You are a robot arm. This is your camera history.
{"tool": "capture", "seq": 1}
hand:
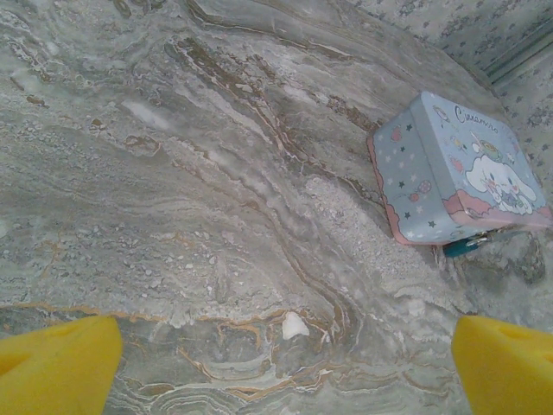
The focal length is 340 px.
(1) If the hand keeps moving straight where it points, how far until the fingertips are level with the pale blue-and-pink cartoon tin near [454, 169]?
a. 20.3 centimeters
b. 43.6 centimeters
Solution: a.
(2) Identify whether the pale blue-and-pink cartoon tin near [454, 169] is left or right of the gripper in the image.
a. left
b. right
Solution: b.
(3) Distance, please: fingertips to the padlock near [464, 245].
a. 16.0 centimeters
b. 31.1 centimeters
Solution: b.
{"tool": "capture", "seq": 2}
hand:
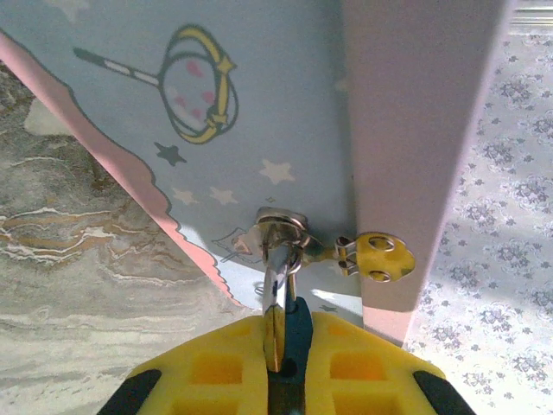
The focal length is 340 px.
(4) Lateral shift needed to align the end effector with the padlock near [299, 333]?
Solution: 0.3 centimeters to the right.
